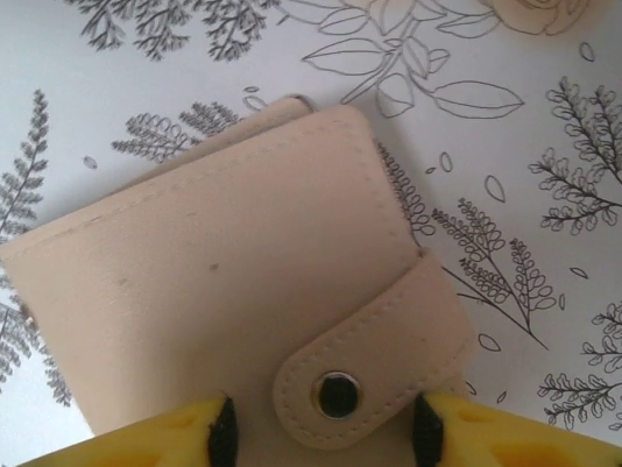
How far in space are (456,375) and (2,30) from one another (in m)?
0.121

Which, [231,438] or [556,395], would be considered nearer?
[231,438]

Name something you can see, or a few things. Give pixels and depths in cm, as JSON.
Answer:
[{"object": "desk", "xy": [596, 174], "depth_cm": 10.5}, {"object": "card holder", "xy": [202, 280], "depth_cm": 9.0}]

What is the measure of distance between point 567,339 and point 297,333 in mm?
68

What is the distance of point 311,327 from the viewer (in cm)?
9.0

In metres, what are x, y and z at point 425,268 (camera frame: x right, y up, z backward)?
(0.023, -0.007, -0.092)

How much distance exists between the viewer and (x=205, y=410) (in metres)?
0.082

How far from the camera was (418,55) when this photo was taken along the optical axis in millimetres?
102

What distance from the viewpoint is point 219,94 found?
102 millimetres

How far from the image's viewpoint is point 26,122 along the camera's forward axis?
0.102m

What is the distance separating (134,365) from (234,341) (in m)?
0.022

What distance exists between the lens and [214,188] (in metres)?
0.089

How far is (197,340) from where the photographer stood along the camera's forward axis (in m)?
0.091

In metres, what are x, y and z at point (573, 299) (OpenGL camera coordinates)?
(0.064, -0.016, -0.108)

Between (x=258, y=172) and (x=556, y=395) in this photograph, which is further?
(x=556, y=395)

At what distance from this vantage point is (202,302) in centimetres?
9.0
